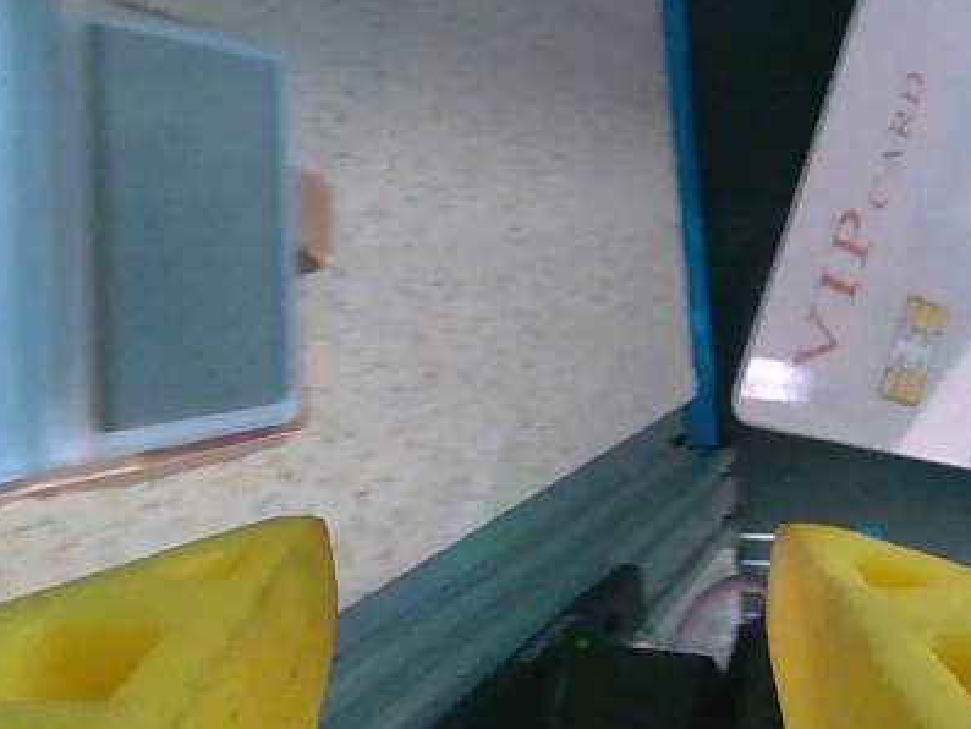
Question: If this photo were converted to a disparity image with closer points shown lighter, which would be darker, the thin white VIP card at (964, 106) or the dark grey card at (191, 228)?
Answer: The dark grey card

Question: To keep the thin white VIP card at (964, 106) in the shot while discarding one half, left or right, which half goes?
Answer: Left

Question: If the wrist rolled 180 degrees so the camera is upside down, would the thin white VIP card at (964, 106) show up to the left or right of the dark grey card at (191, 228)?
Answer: Left

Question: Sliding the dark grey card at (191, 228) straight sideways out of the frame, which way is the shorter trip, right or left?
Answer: Left

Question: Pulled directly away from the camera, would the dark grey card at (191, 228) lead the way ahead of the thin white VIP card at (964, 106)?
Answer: Yes

